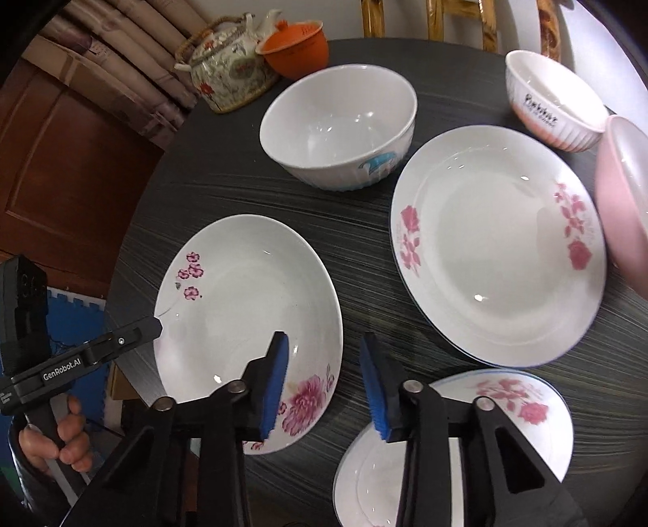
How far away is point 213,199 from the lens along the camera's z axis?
0.790ft

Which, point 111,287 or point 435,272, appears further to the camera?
point 111,287

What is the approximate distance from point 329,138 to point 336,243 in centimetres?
9.2

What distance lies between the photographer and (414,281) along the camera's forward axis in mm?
134

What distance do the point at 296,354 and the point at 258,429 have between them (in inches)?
4.15

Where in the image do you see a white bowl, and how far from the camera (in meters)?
(338, 126), 0.184 meters

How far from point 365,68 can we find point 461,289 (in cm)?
17.4

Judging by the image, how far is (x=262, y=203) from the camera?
0.703 feet

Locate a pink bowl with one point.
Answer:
(624, 195)

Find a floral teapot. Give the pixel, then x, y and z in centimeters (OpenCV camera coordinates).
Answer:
(227, 73), at (-11.8, -25.0, 21.7)

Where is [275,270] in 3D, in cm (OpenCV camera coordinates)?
(-3.5, -0.4, 18.1)

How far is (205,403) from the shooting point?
0.072 m

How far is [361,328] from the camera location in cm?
16.3

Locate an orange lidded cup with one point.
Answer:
(296, 45)

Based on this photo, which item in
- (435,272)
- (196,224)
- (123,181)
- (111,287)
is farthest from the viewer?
(123,181)

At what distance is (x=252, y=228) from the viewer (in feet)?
0.580

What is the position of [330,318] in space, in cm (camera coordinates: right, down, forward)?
(0.4, 2.5, 14.4)

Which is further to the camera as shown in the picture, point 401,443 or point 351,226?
point 351,226

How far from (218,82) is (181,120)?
470 mm

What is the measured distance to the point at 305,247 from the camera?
0.153 meters

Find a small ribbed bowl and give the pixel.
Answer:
(547,101)

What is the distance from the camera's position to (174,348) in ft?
0.636
